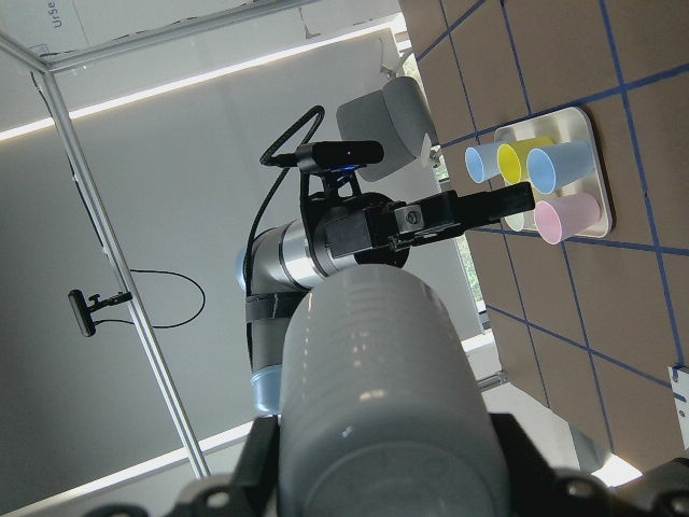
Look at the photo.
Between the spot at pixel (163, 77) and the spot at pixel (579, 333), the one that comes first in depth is the spot at pixel (579, 333).
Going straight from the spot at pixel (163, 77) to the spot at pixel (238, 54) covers 0.36 m.
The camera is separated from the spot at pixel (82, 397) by 2.47 m.
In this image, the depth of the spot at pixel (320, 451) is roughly 0.12 m.
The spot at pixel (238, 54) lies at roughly 2.33 m from the camera.
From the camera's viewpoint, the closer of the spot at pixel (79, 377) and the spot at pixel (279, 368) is the spot at pixel (279, 368).
